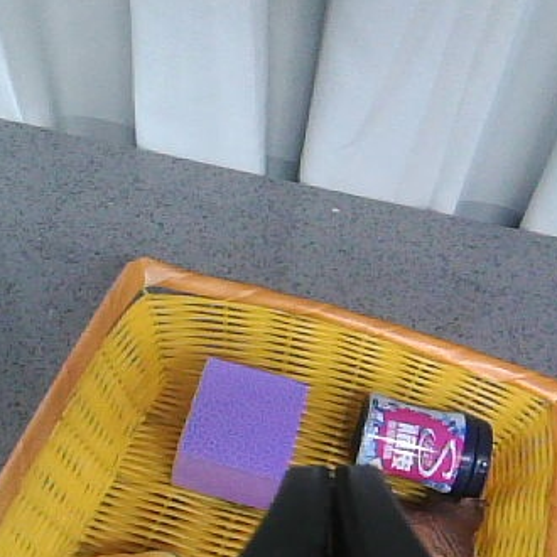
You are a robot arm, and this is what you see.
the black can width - 4 centimeters
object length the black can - 8 centimeters
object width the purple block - 6 centimeters
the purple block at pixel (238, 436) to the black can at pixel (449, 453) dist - 13 centimeters
